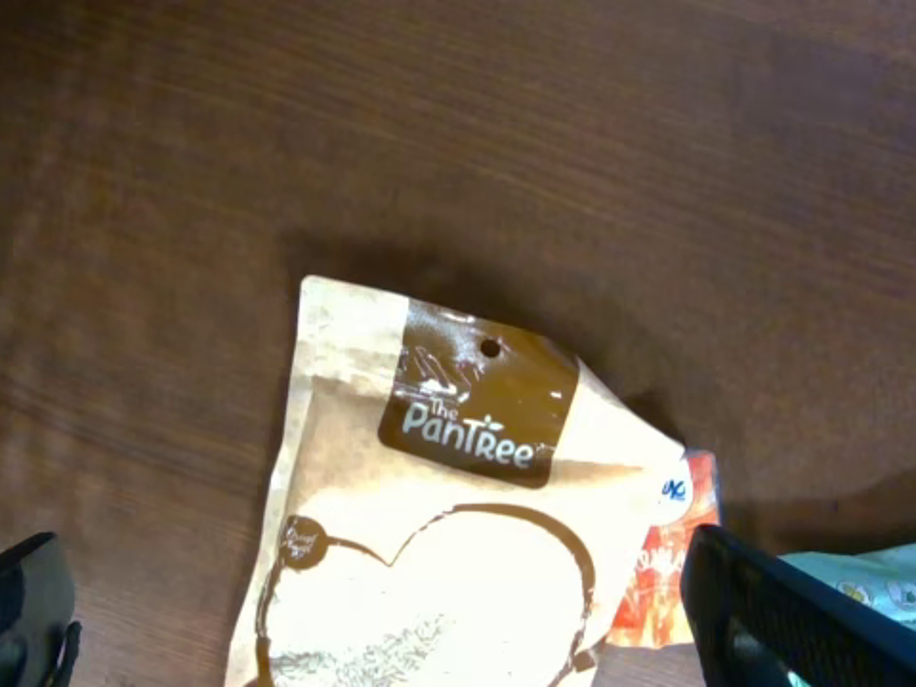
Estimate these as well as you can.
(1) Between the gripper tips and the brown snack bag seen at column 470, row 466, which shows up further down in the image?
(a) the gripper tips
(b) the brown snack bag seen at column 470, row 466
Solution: (a)
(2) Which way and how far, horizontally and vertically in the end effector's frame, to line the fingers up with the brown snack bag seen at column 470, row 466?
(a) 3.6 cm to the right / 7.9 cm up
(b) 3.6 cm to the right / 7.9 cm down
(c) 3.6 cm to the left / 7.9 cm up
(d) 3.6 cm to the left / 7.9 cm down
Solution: (b)
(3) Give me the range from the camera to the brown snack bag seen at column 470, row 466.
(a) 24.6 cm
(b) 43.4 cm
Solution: (a)
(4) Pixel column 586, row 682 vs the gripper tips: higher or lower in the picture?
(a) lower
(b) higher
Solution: (a)
